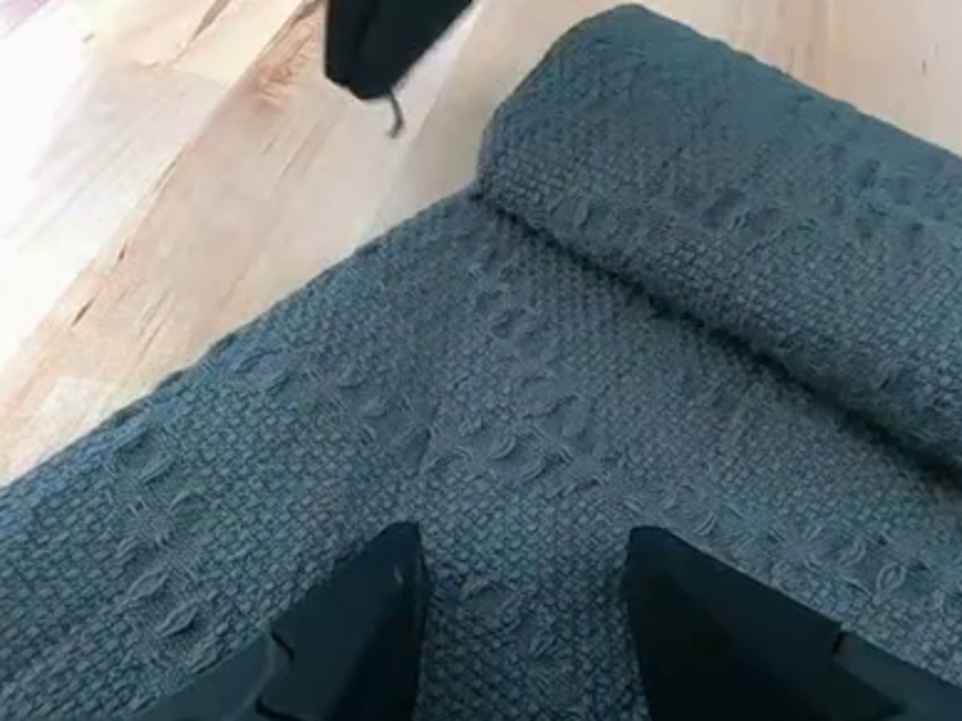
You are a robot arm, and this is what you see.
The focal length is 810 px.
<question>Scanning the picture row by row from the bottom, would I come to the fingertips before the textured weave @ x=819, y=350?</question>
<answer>Yes.</answer>
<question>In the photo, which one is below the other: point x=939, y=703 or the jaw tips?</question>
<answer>In the photo, point x=939, y=703 is below the jaw tips.</answer>
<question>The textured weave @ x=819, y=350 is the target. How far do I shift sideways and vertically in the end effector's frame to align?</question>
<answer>It's 4.7 cm to the right and 2.4 cm up.</answer>
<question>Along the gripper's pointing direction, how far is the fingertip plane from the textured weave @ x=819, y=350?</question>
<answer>Looks like 2.8 cm.</answer>
